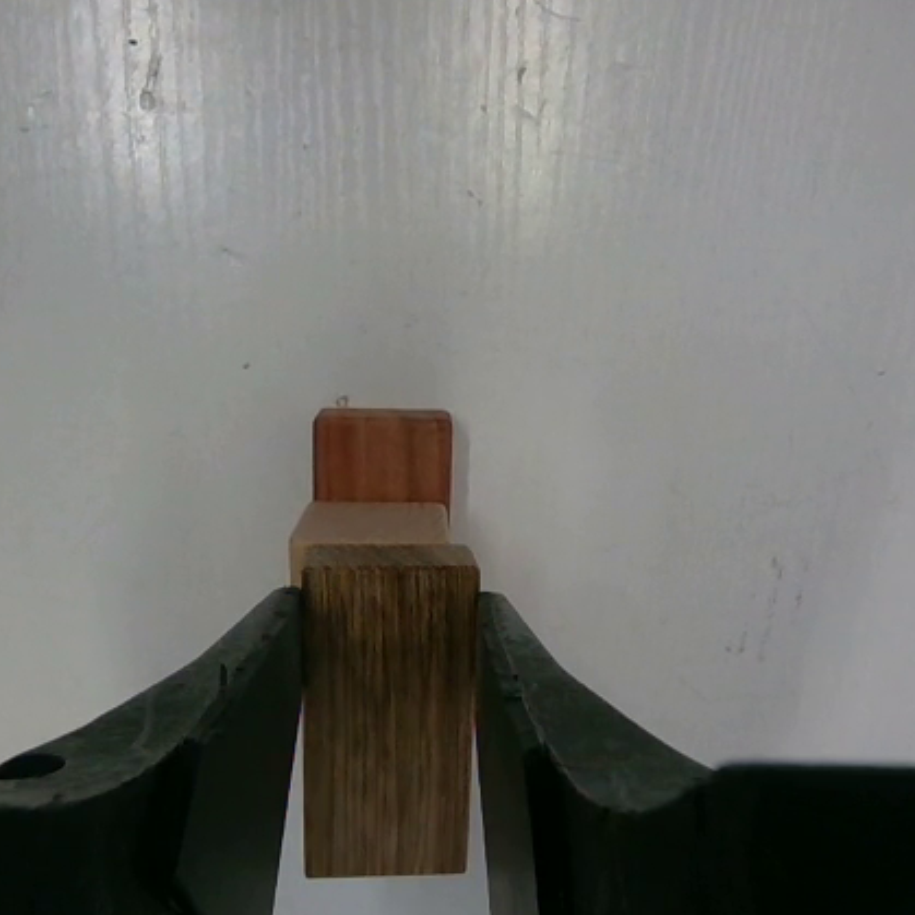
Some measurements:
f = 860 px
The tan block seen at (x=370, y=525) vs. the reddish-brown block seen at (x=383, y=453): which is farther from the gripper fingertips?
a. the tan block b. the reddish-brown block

b

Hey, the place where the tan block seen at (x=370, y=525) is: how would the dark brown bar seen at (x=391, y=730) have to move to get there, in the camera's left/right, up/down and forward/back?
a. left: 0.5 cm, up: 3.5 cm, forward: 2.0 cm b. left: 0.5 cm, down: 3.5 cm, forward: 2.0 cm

a

